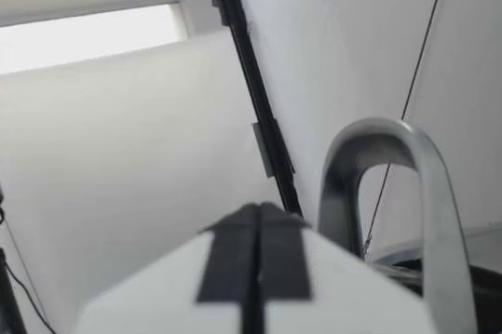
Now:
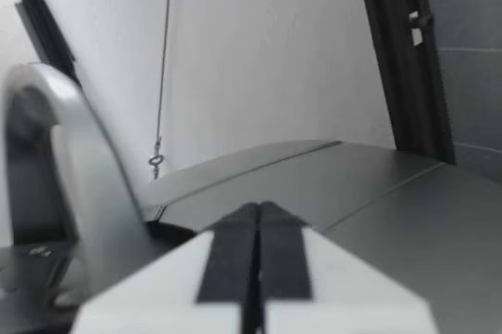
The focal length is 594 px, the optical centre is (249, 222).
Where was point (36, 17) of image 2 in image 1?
[268, 136]
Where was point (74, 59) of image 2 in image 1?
[294, 170]
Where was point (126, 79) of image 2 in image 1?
hidden
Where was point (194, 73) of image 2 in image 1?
[410, 178]
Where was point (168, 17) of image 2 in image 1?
hidden
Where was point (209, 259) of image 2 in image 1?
on the gripper
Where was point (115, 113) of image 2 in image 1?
hidden
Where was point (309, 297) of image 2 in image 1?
on the gripper
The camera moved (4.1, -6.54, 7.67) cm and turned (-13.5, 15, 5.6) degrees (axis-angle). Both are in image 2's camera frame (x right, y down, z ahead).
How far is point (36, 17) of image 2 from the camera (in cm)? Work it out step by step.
In image 1: (268, 136)
Lens distortion: small
Corrected for the turn = (268, 136) rotated by (13.5, -15, -5.6) degrees = (89, -14)
Shift in x = 89 − 36 = 53 px
Pixels from centre = 89 − 249 = -160 px
Depth = (focal length × move right − pixels from centre × move ahead) / shift = (594 × 4.1 − (-160) × 7.67) / 53 = (2435.4 − (-1227.2)) / 53 = 3662.6 / 53 = 69.1 cm
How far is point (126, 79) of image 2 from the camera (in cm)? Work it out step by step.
In image 1: hidden, so can't triangulate
Depth by eye ≈ 61.6 cm
